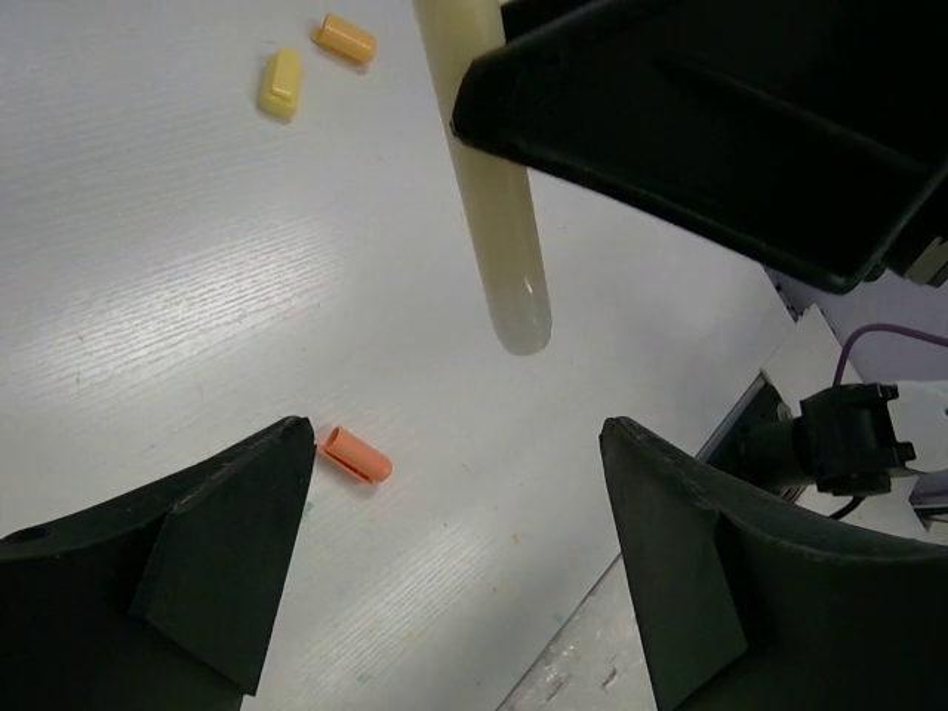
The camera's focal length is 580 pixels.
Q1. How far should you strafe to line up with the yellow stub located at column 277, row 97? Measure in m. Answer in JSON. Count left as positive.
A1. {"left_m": 0.126}

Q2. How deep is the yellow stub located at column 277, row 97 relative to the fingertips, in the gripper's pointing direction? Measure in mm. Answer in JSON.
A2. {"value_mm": 295}

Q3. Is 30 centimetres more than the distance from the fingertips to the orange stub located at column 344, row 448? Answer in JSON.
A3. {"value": true}

